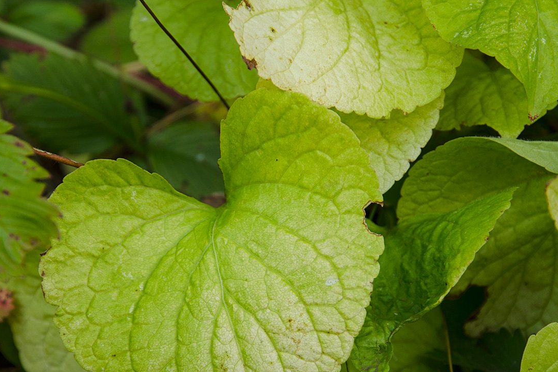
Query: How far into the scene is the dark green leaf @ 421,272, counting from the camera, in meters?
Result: ~0.161 m.
